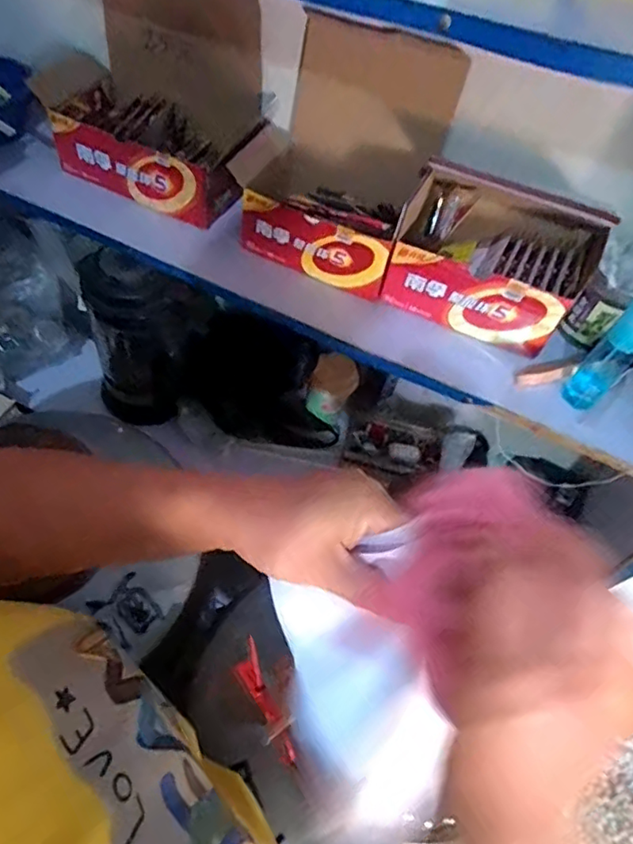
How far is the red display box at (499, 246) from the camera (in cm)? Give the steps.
Edges: (396, 228), (584, 291)
Physical size: about 22.8 cm
Size in pixels = sqrt((584 - 396)^2 + (291 - 228)^2) = 198 px
Focal length: about 570 px
Depth = focal length * physical size / size in pixels = 570 * 22.8 / 198 = 65.6 cm
